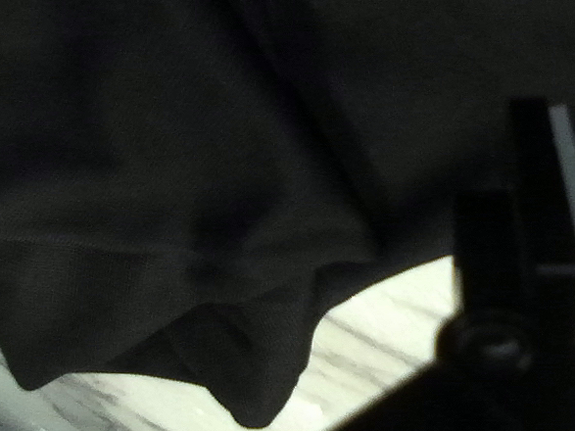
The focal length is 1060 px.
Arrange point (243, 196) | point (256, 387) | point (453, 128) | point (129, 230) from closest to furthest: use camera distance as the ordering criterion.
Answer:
point (453, 128), point (243, 196), point (129, 230), point (256, 387)

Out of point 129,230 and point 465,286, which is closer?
point 465,286

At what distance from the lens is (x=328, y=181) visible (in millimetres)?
218

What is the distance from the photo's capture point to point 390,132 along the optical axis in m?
0.212

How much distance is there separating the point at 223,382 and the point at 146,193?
67 mm

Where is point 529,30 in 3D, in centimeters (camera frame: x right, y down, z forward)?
(4.1, -3.1, 17.5)

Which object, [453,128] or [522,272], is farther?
[453,128]

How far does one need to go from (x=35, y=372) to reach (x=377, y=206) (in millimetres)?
121

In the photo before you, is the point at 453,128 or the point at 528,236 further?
the point at 453,128

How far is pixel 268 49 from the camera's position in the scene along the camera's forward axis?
0.671 feet

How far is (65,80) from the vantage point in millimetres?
224

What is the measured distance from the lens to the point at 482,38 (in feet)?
0.597

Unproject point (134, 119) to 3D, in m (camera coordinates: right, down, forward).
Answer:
(-0.031, -0.020, 0.222)

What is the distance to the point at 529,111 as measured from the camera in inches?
5.20

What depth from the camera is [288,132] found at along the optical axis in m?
0.209

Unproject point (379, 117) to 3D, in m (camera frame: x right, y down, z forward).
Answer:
(0.019, -0.020, 0.210)

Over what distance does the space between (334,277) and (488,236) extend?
133 mm

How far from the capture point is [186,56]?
0.659 feet

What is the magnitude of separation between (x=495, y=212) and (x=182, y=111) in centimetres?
10.1

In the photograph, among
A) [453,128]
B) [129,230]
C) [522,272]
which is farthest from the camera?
[129,230]

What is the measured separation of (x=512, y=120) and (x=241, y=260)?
11.6 cm

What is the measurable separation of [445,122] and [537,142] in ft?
0.257

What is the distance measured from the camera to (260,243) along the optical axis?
0.232 metres
